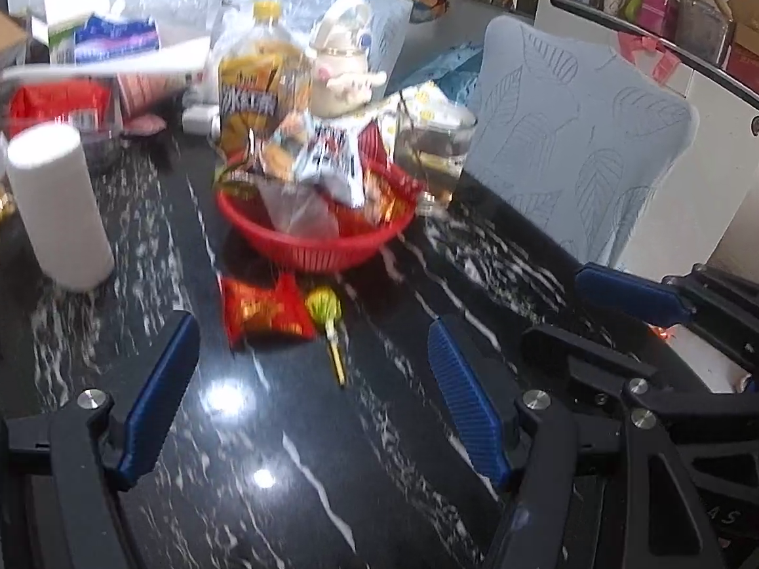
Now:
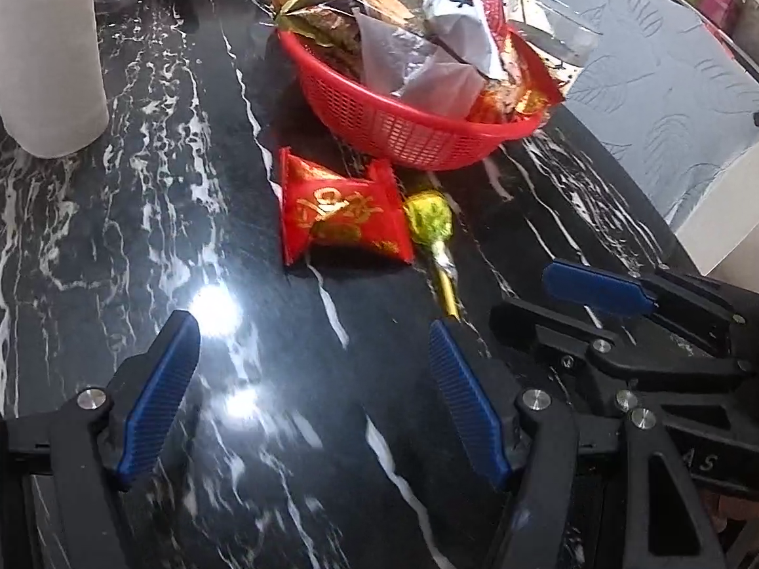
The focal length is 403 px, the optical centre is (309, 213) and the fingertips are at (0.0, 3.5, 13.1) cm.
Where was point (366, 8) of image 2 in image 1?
[265, 172]
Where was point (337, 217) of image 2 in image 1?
[255, 316]
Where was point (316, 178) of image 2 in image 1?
[240, 293]
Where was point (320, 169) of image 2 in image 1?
[244, 286]
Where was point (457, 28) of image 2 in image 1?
[321, 179]
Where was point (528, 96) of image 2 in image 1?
[392, 207]
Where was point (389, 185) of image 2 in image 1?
[292, 290]
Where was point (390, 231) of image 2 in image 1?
[293, 320]
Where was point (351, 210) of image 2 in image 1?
[263, 311]
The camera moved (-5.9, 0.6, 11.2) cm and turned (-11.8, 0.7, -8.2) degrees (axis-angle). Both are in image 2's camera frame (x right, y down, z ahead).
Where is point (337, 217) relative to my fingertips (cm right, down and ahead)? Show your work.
Same point in image 1: (255, 316)
Lens distortion: small
Without the rotation = (255, 316) rotated by (11.8, -0.7, 8.2) degrees = (244, 222)
Disparity in x = 244 - 337 = -93 px
Pixels from centre = 244 - 309 = -65 px
Depth = (focal length * move right - pixels from centre * move ahead) / disparity = (403 * (-5.9) - (-65) * 11.2) / (-93) = (-2377.7 - (-728)) / (-93) = -1649.7 / (-93) = 17.7 cm
Right of the camera = (x - centre x) * depth / focal length = (337 - 309) * 17.7 / 403 = 1.2 cm
Down from the camera = (y - centre y) * depth / focal length = (217 - 213) * 17.7 / 403 = 0.2 cm
Offset = (right, down, depth) - fingertips = (1.2, 0.2, 17.7) - (0.0, 3.5, 13.1) = (1.2, -3.3, 4.6) cm
Between the fingers? no
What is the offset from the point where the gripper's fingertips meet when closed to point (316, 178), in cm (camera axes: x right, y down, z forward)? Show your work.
Same point in image 1: (240, 293)
Lens distortion: small
Without the rotation = (240, 293) rotated by (11.8, -0.7, 8.2) degrees = (231, 199)
Disparity in x = 231 - 316 = -85 px
Pixels from centre = 231 - 309 = -78 px
Depth = (focal length * move right - pixels from centre * move ahead) / disparity = (403 * (-5.9) - (-78) * 11.2) / (-85) = (-2377.7 - (-873.6)) / (-85) = -1504.1 / (-85) = 17.7 cm
Right of the camera = (x - centre x) * depth / focal length = (316 - 309) * 17.7 / 403 = 0.3 cm
Down from the camera = (y - centre y) * depth / focal length = (178 - 213) * 17.7 / 403 = -1.5 cm
Offset = (right, down, depth) - fingertips = (0.3, -1.5, 17.7) - (0.0, 3.5, 13.1) = (0.3, -5.0, 4.6) cm
Between the fingers? no
